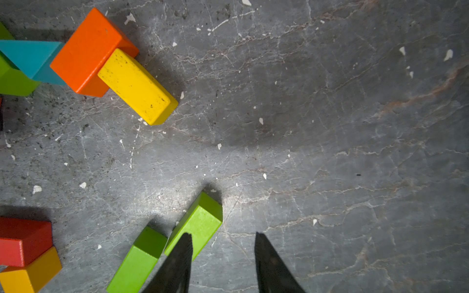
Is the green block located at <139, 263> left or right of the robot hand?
The green block located at <139, 263>? left.
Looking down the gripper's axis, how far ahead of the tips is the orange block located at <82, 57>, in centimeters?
Close to 8.6 cm.
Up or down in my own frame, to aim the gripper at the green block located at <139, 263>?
To aim directly at the green block located at <139, 263>, the end effector must shift, in its own frame, down.
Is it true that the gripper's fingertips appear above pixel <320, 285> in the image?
Yes.
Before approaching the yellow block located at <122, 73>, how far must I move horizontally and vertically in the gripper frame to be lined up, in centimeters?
It's 8.8 cm to the left and 7.7 cm up in the gripper's frame.
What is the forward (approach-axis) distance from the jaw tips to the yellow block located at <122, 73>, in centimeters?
8.4 cm or so.
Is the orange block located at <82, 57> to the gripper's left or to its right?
From what I can see, left.
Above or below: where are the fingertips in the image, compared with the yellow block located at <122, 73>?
The fingertips appear below the yellow block located at <122, 73> in the image.
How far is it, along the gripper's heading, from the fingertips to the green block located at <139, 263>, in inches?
Around 1.4 in to go.
